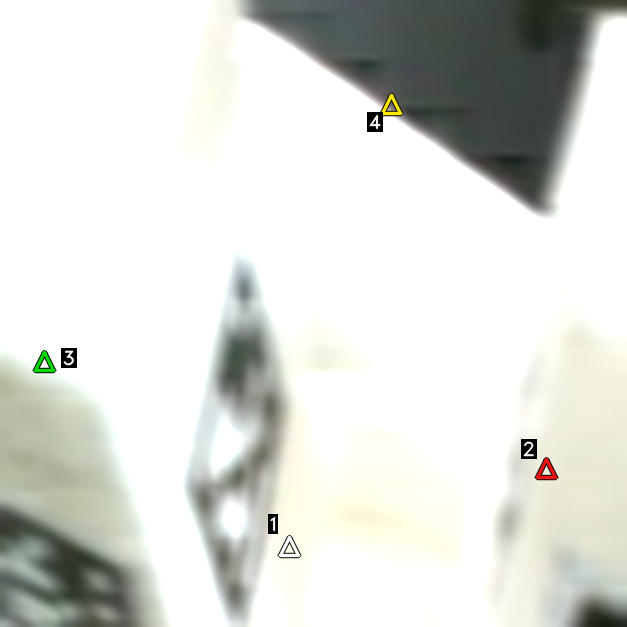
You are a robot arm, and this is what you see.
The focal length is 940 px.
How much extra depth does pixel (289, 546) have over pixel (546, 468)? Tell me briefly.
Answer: The camera's distance to pixel (289, 546) is greater than its distance to pixel (546, 468) by 0.028 m.
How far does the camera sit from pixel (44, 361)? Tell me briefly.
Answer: In this image, the depth of pixel (44, 361) is roughly 0.081 m.
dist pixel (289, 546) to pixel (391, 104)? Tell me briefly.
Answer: Taking depth into account, pixel (289, 546) and pixel (391, 104) are 0.103 m apart.
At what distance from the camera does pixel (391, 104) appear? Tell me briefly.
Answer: The camera is separated from pixel (391, 104) by 0.225 m.
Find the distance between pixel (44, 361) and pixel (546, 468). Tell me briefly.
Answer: Pixel (44, 361) and pixel (546, 468) sit about 0.056 m from each other.
